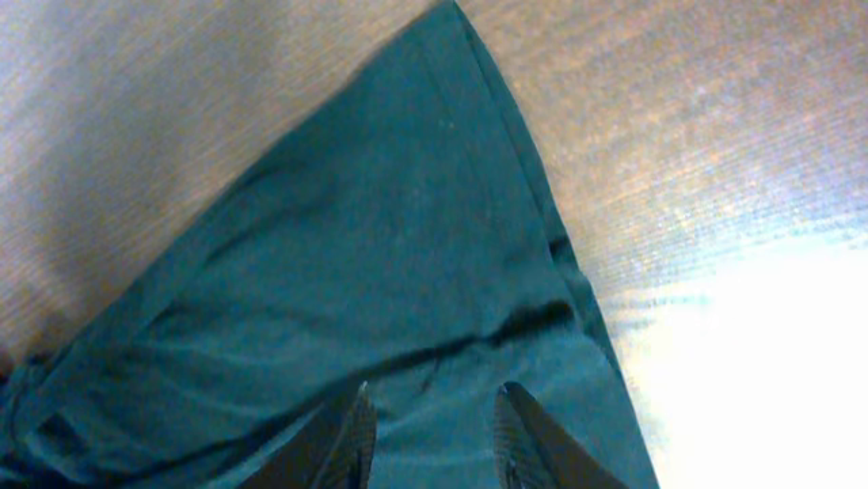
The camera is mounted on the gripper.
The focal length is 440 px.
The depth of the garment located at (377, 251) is 262 millimeters.
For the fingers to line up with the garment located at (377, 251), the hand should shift 32 millimeters left.
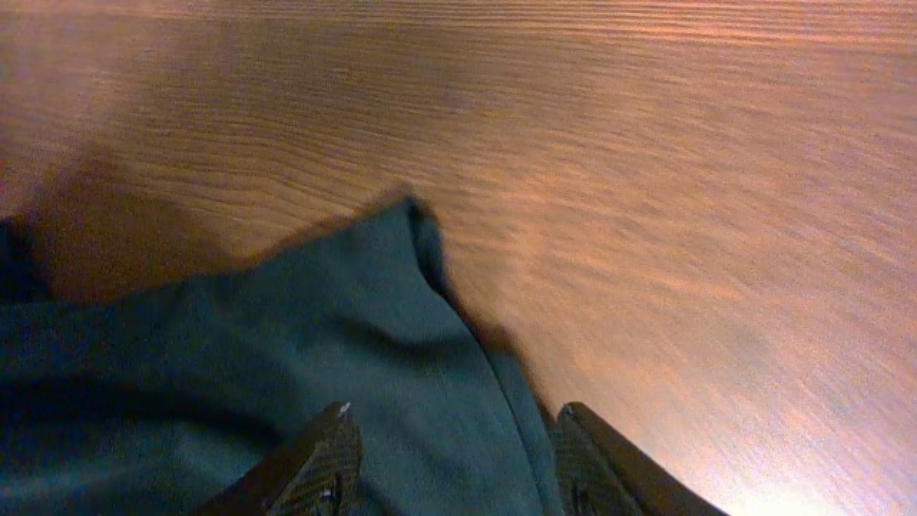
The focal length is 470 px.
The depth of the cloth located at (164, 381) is 245 millimeters.
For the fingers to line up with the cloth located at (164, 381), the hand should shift 155 millimeters left.
